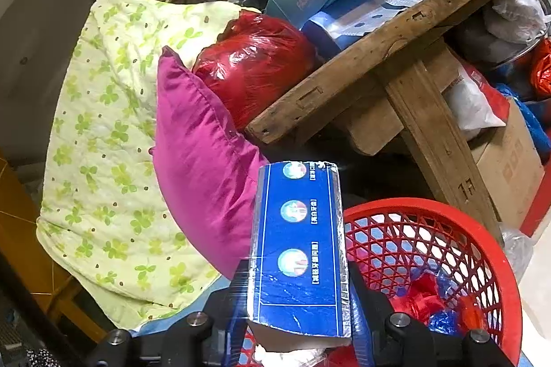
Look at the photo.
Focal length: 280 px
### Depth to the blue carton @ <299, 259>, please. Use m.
0.106m

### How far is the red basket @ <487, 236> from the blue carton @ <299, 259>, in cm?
11.3cm

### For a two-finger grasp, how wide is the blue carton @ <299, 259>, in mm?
38mm

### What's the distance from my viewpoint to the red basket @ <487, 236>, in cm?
13.1cm

